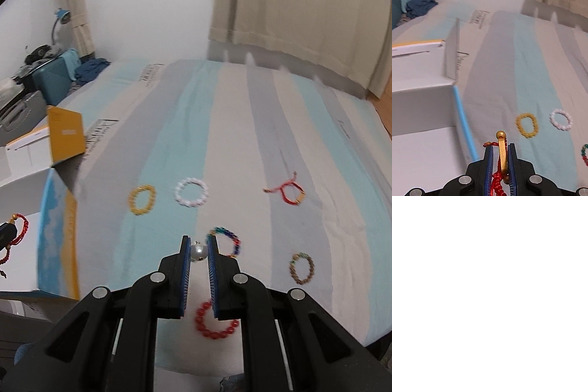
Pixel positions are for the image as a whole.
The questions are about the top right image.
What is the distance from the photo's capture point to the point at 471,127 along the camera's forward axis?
35.4 centimetres

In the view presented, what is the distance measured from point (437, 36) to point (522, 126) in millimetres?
610

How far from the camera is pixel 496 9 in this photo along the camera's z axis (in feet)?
3.587

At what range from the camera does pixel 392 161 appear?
0.858 ft

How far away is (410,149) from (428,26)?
761 mm

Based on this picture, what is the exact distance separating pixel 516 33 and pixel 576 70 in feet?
1.301

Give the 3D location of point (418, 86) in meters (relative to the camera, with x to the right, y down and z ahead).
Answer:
(-0.122, -0.021, 0.253)

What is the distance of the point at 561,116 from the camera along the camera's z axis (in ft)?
1.355

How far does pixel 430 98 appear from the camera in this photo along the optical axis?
0.274m

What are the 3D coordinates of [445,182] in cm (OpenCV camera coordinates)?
(-8.5, 15.2, 25.5)

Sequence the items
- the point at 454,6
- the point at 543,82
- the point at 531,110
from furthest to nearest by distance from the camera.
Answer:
the point at 454,6 > the point at 543,82 > the point at 531,110

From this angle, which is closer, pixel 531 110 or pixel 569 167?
pixel 569 167

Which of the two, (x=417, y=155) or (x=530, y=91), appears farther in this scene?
(x=530, y=91)

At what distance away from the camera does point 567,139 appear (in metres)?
0.357

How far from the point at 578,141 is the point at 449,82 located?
34.1 centimetres

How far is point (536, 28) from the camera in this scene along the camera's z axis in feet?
3.108

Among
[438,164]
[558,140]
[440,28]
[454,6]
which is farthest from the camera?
[454,6]

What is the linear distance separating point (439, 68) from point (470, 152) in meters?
0.348

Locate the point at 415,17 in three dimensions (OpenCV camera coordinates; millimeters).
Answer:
(-526, -575, 926)

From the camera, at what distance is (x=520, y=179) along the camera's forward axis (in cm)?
7.5

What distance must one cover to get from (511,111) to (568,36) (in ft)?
2.823

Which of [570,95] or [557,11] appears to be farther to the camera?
[557,11]

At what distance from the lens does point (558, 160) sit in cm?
31.5
